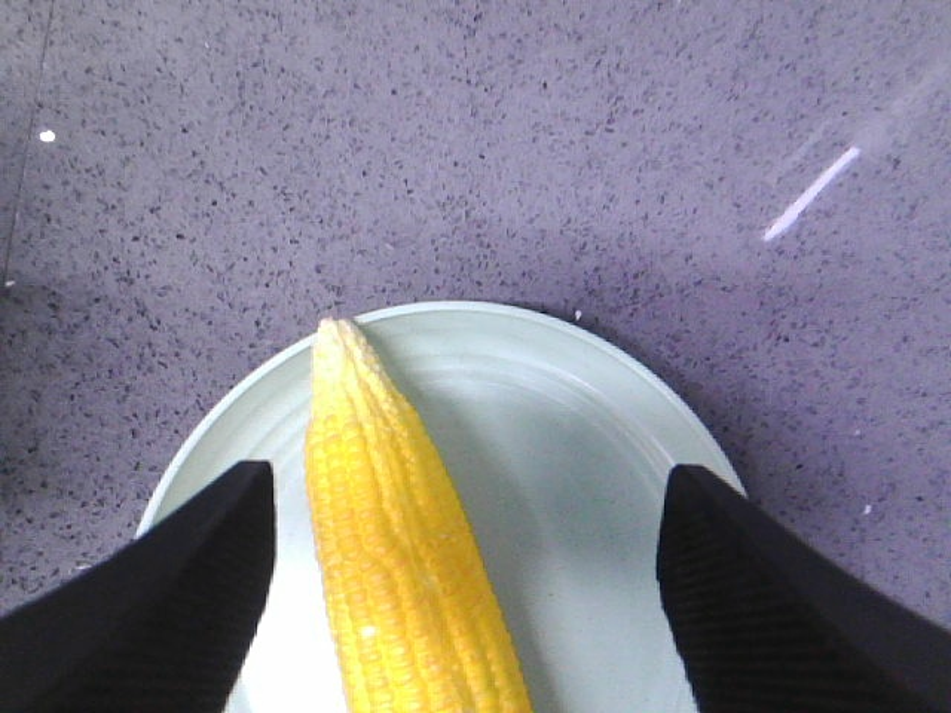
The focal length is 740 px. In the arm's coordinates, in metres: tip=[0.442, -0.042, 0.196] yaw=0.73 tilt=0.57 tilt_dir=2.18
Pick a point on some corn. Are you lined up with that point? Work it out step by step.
Corn: pixel (418, 624)
Spot straight below the gripper: (443, 504)
Gap right in the picture ~ -0.006 m
Gap up in the picture ~ -0.031 m
Picture right, in the arm's axes = (cos(yaw), sin(yaw)) = (cos(0.73), sin(0.73)) = (0.745, 0.667)
Picture up, in the arm's axes = (-sin(yaw), cos(yaw)) = (-0.667, 0.745)
Move = gap right * picture right + gap up * picture up = -0.006 * (0.745, 0.667) + (-0.031) * (-0.667, 0.745) = (0.016, -0.027) m
New position = tip + move = (0.442, -0.042) + (0.016, -0.027) = (0.458, -0.069) m
Distance to move = sqrt(0.016**2 + (-0.027)**2) = 0.031 m
Lined up (within 0.02 m)? 0.031 >= 0.02, so no
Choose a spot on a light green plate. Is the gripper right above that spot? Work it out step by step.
Light green plate: pixel (559, 437)
Spot straight below the gripper: (443, 504)
Gap right in the picture ~ 0.039 m
Gap up in the picture ~ 0.021 m
Picture right, in the arm's axes = (cos(yaw), sin(yaw)) = (cos(0.73), sin(0.73)) = (0.745, 0.667)
Picture up, in the arm's axes = (-sin(yaw), cos(yaw)) = (-0.667, 0.745)
Move = gap right * picture right + gap up * picture up = 0.039 * (0.745, 0.667) + 0.021 * (-0.667, 0.745) = (0.015, 0.042) m
New position = tip + move = (0.442, -0.042) + (0.015, 0.042) = (0.457, 0.000) m
Distance to move = sqrt(0.015**2 + 0.042**2) = 0.045 m
Lined up (within 0.02 m)? 0.045 >= 0.02, so no
